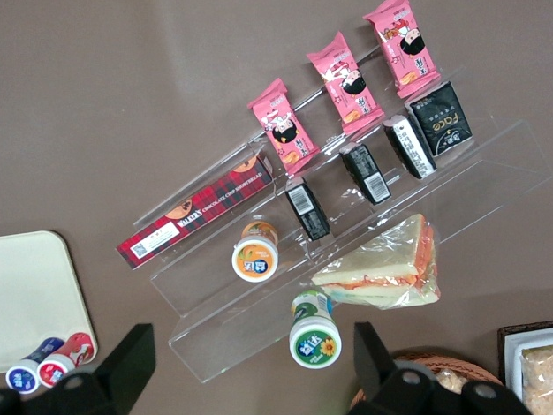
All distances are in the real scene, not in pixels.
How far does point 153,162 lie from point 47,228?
0.753 ft

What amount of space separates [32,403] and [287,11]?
1.738 ft

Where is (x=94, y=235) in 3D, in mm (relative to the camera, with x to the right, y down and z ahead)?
(-317, 48, 590)

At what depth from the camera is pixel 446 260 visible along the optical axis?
571mm

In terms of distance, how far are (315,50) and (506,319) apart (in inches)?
22.02

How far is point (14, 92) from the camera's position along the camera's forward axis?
0.539m

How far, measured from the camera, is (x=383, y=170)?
1.769 ft

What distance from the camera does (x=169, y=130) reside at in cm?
54.1

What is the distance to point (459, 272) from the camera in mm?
575

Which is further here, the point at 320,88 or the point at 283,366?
the point at 283,366

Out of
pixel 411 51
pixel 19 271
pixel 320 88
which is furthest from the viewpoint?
pixel 19 271

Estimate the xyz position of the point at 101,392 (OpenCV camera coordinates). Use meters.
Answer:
(-0.049, 0.051, 0.093)

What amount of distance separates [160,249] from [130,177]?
6.38 inches

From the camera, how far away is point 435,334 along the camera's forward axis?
60.4 cm

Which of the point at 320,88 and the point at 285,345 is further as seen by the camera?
the point at 285,345

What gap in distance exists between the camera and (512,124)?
0.514 meters

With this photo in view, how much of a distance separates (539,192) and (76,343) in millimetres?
837

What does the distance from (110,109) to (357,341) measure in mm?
544

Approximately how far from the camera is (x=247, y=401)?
2.152ft

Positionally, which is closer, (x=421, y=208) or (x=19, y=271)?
(x=421, y=208)

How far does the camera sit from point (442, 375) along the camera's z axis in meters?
0.576

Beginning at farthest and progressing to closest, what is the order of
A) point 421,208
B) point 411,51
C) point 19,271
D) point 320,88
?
point 19,271
point 421,208
point 320,88
point 411,51

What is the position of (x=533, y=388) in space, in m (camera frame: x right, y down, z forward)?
(0.417, 0.294, 0.545)
